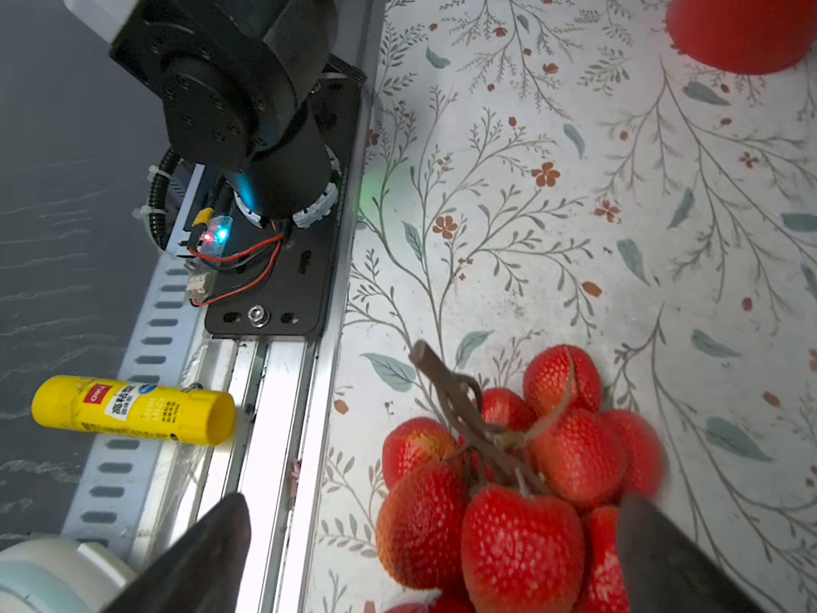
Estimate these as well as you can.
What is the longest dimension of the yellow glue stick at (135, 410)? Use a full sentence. Along its longest axis, the yellow glue stick at (135, 410) measures 102 mm.
